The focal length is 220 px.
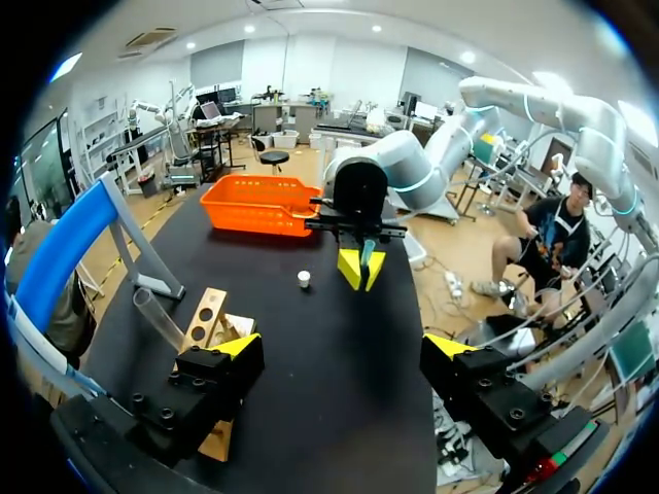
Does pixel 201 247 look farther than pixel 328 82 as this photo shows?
No

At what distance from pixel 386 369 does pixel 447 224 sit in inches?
85.45

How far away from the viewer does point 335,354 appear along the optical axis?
1.068 ft

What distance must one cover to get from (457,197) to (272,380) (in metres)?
3.12

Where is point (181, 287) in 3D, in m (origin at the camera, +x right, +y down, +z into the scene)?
(-0.315, 0.059, 0.348)

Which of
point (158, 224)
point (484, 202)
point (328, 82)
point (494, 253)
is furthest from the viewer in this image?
point (328, 82)

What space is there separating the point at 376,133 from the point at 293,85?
3.71m

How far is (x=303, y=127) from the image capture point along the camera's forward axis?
10.476 ft

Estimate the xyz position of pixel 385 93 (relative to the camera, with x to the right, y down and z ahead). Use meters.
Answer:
(0.993, -3.659, 3.768)

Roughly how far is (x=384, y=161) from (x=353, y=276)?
0.24 metres

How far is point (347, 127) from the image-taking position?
1.57 meters

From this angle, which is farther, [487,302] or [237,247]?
[487,302]

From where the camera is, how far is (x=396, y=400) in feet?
0.91

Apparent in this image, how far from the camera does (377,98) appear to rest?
3871 mm

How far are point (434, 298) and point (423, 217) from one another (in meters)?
1.05

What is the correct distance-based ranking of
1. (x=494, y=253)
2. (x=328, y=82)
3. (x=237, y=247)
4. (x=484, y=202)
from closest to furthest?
(x=237, y=247)
(x=494, y=253)
(x=484, y=202)
(x=328, y=82)

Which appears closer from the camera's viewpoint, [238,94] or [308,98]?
[308,98]

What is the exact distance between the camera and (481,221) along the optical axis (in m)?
2.36

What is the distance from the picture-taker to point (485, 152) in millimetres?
1816

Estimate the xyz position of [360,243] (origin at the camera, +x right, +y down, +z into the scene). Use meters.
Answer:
(0.026, -0.019, 0.279)

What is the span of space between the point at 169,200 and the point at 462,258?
3170 millimetres

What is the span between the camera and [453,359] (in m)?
0.07

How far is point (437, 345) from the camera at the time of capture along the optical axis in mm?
85
